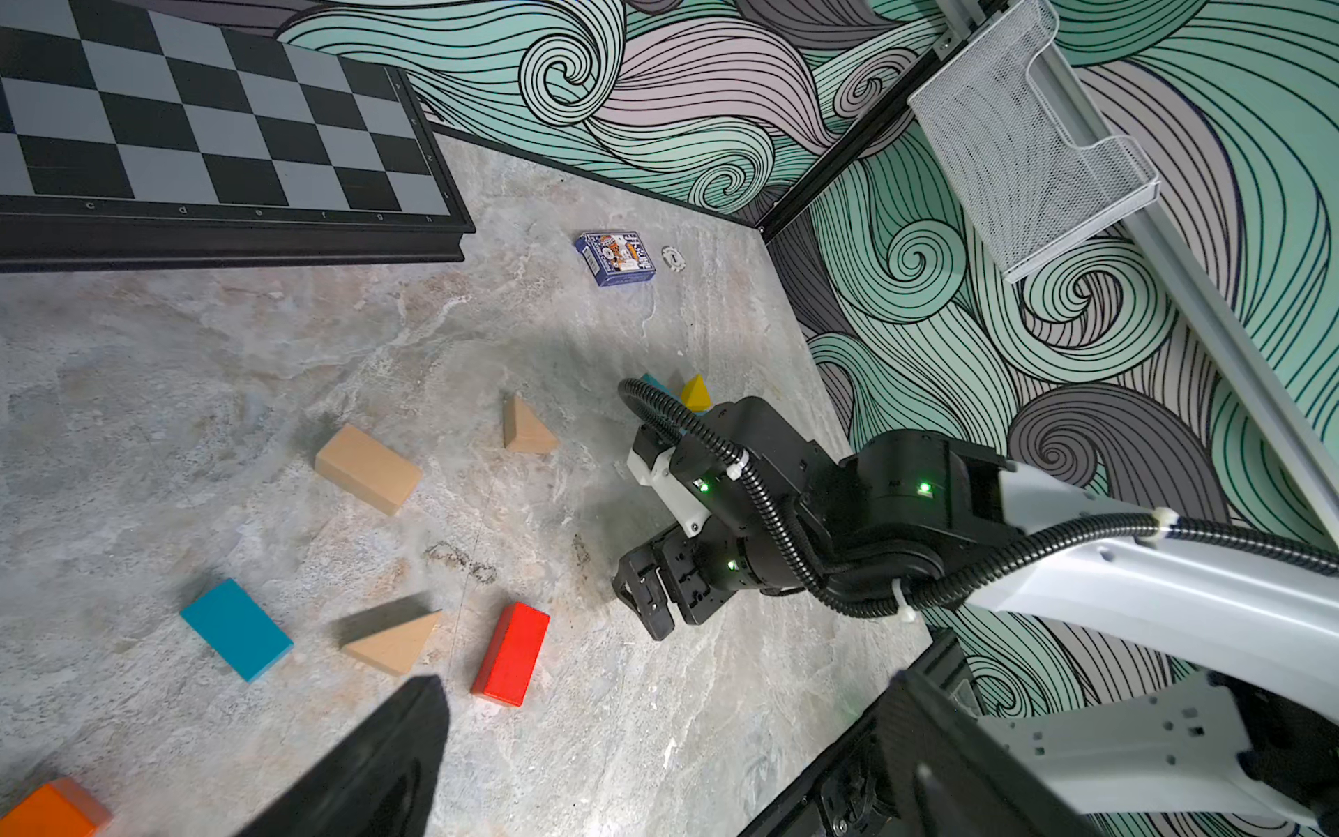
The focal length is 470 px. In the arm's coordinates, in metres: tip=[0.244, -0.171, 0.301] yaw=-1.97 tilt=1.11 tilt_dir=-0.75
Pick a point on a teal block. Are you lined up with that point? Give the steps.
Teal block: pixel (225, 617)
Going straight down, the gripper lands at: (406, 714)
Gap right in the picture ~ -0.106 m
Gap up in the picture ~ 0.042 m
Picture right, in the arm's axes = (cos(yaw), sin(yaw)) = (cos(-1.97), sin(-1.97)) = (-0.389, -0.921)
Picture up, in the arm's axes = (-sin(yaw), cos(yaw)) = (0.921, -0.389)
Move = gap right * picture right + gap up * picture up = -0.106 * (-0.389, -0.921) + 0.042 * (0.921, -0.389) = (0.080, 0.081) m
Goal = tip + move = (0.244, -0.171) + (0.080, 0.081) = (0.324, -0.090) m
Length of the move = sqrt(0.080**2 + 0.081**2) = 0.114 m
Lined up (within 0.02 m)? 0.114 >= 0.02, so no
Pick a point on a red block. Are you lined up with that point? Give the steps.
Red block: pixel (518, 635)
Going straight down, the gripper lands at: (406, 714)
Gap right in the picture ~ 0.056 m
Gap up in the picture ~ 0.047 m
Picture right, in the arm's axes = (cos(yaw), sin(yaw)) = (cos(-1.97), sin(-1.97)) = (-0.389, -0.921)
Picture up, in the arm's axes = (-sin(yaw), cos(yaw)) = (0.921, -0.389)
Move = gap right * picture right + gap up * picture up = 0.056 * (-0.389, -0.921) + 0.047 * (0.921, -0.389) = (0.022, -0.070) m
Goal = tip + move = (0.244, -0.171) + (0.022, -0.070) = (0.266, -0.241) m
Length of the move = sqrt(0.022**2 + (-0.070)**2) = 0.073 m
Lined up (within 0.02 m)? 0.073 >= 0.02, so no
